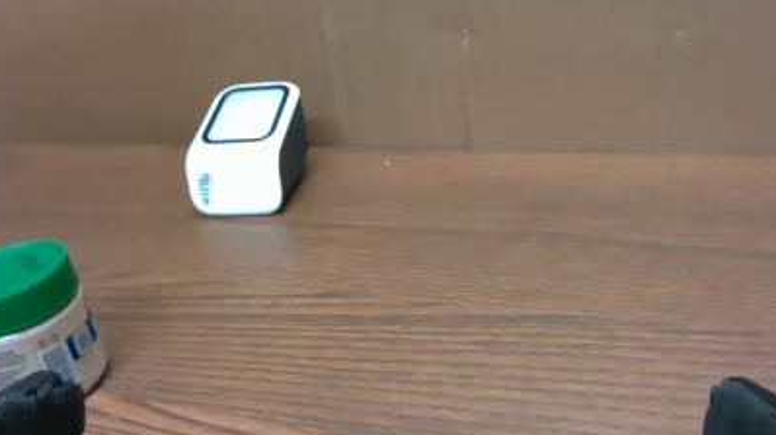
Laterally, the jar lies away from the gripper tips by 21 centimetres left.
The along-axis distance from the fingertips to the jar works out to 21 centimetres.
